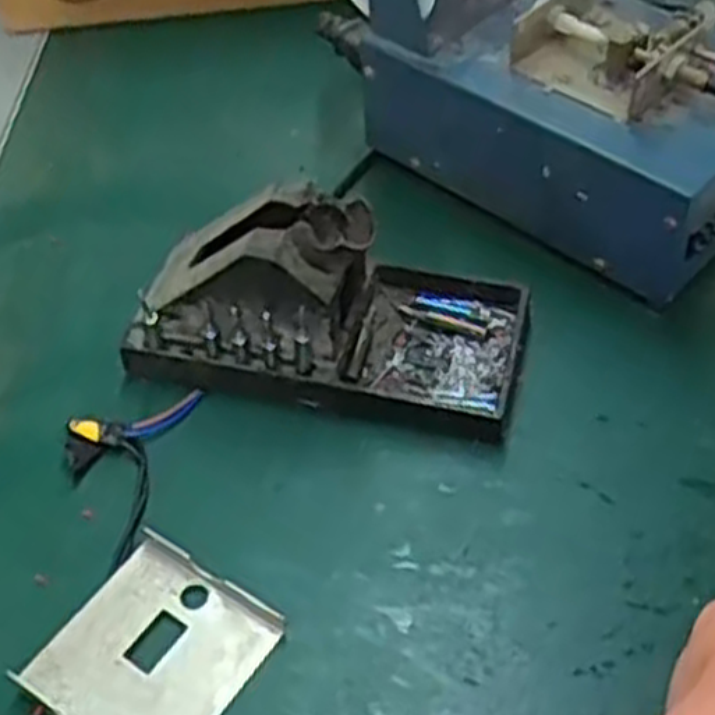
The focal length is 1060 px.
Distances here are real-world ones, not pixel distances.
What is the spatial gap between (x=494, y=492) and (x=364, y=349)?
0.086 m

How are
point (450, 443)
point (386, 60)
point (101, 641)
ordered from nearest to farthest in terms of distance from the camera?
point (101, 641), point (450, 443), point (386, 60)

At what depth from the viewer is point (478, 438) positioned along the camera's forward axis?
426 millimetres

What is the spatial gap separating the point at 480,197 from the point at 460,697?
24.7 centimetres

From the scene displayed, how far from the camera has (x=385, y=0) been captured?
495mm

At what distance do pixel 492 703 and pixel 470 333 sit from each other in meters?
0.159

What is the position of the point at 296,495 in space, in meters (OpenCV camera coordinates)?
(-0.024, 0.053, 0.416)

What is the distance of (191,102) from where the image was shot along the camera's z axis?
58.7 centimetres

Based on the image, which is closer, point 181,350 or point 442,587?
point 442,587

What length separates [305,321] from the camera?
421 mm

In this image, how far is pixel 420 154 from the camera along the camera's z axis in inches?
20.84

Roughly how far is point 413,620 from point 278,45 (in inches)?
13.58

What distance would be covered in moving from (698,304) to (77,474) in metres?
0.274

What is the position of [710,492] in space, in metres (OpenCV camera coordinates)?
(0.136, 0.052, 0.408)

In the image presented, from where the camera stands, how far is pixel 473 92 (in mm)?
483

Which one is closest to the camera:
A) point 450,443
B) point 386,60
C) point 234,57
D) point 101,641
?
point 101,641

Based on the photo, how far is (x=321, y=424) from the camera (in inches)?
17.31

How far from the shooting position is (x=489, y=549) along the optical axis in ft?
1.299

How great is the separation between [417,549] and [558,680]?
0.068m

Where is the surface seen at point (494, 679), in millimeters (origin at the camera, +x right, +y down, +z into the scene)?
(46, 109, 365)

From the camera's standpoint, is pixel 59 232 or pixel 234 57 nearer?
pixel 59 232

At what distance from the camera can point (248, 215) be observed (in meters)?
0.436
